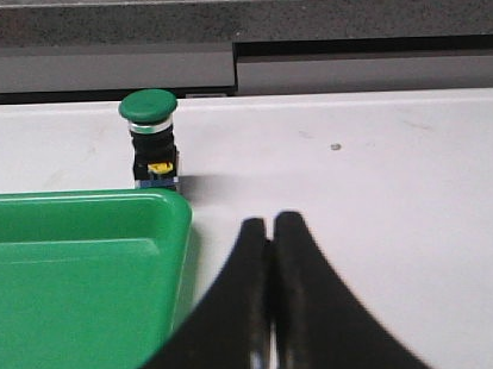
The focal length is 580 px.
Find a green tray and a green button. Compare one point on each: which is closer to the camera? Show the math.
Green tray: at (41, 294), depth ≈ 34.9 cm
Green button: at (149, 106), depth ≈ 38.9 cm
Comparison: 34.9 < 38.9
Closer: green tray
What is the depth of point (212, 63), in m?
0.553
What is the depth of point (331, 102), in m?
0.545
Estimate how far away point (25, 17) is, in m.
0.517
